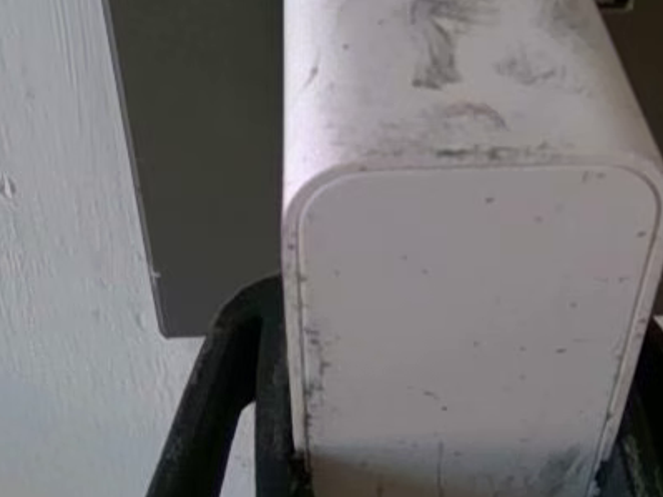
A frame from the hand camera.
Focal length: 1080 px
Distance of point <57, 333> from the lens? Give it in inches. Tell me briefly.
About 7.4 inches from the camera.
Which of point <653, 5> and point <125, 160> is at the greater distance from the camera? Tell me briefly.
Point <125, 160>, I'd say.
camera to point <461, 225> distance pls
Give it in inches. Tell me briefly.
Approximately 3.4 inches.
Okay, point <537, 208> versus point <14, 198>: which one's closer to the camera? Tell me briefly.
The closer one is point <537, 208>.
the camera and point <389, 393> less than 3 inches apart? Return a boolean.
False
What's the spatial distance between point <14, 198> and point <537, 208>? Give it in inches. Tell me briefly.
About 4.2 inches, straight-line.
